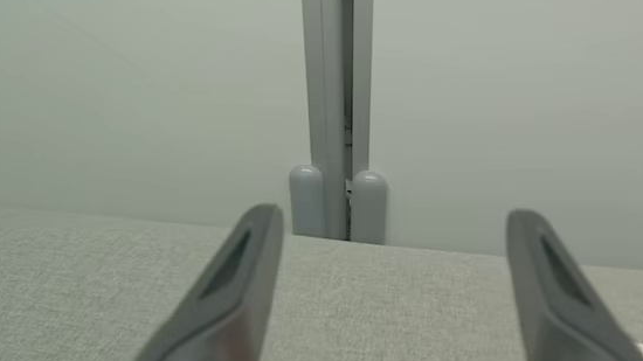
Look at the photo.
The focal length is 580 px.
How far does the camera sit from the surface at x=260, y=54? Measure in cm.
57.7

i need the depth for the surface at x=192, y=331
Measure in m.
0.080

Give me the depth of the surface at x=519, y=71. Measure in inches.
20.4

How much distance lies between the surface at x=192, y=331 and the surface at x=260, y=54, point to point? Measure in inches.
20.4

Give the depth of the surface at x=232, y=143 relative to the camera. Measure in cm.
64.2

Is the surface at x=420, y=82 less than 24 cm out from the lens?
No.

